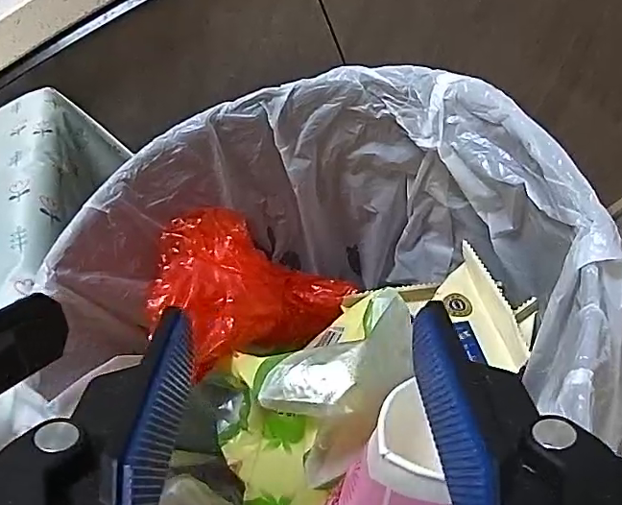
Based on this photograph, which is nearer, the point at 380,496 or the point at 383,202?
the point at 380,496

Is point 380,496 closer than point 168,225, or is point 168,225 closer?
point 380,496

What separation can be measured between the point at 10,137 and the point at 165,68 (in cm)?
17.3

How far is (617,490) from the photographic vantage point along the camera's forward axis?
0.07 metres

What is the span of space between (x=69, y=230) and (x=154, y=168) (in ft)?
0.18

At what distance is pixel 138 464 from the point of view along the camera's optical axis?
3.15 inches

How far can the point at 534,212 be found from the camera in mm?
242

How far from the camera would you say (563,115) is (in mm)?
759

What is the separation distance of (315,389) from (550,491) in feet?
0.55

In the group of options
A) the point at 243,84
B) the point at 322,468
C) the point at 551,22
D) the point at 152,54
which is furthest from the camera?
the point at 551,22

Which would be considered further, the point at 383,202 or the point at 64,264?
the point at 383,202

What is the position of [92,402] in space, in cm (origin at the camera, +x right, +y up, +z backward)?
(-3.5, -2.5, -9.0)

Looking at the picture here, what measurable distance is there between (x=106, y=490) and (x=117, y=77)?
1.656 ft

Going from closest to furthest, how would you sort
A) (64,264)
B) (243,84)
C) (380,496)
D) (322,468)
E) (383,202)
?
(380,496), (322,468), (64,264), (383,202), (243,84)

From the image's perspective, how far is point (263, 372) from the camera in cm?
24.4

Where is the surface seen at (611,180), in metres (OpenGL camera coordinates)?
(0.506, 0.108, -0.907)

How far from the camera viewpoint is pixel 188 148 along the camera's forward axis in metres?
0.30

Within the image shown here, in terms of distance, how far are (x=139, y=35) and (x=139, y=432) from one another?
1.593 ft

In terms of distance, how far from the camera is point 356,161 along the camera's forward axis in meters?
0.33

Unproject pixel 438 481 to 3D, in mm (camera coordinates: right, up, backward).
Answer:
(41, -76, -183)

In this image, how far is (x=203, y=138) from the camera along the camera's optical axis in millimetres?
304

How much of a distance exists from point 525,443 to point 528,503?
10mm

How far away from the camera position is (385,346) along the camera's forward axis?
24.9 cm
